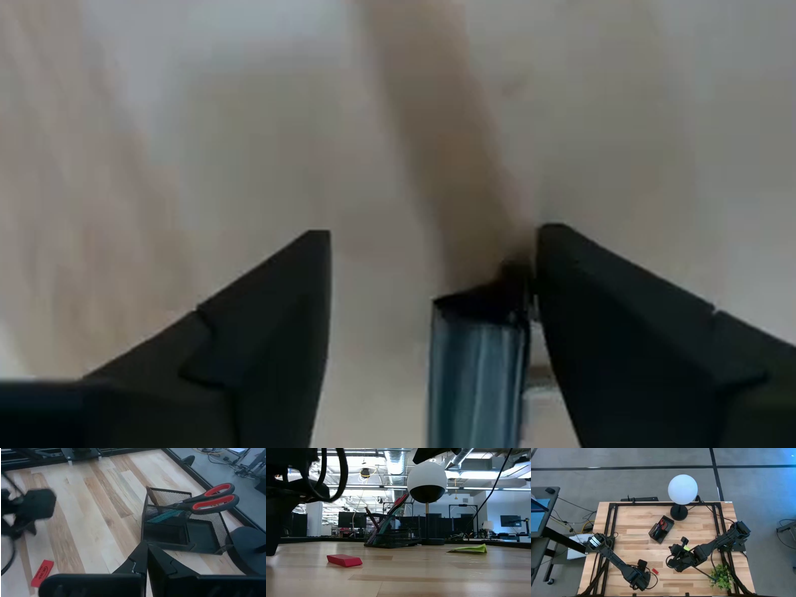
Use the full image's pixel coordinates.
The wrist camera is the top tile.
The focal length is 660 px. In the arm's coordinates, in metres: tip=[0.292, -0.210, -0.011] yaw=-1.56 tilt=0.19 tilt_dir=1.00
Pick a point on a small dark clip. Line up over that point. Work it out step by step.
Small dark clip: pixel (474, 396)
Going straight down, the gripper lands at: (437, 261)
Error right in the picture ≈ 0.007 m
Error up in the picture ≈ -0.016 m
Picture right, in the arm's axes = (cos(yaw), sin(yaw)) = (cos(-1.56), sin(-1.56)) = (0.011, -1.000)
Picture up, in the arm's axes = (-sin(yaw), cos(yaw)) = (1.000, 0.011)
Move = error right × picture right + error up × picture up = 0.007 × (0.011, -1.000) + (-0.016) × (1.000, 0.011) = (-0.016, -0.007) m
Target = tip + move = (0.292, -0.210) + (-0.016, -0.007) = (0.276, -0.217) m
Length of the move = √((-0.016)² + (-0.007)²) = 0.017 m
Lined up to begin with (within 0.02 m)? 0.017 < 0.02, so yes
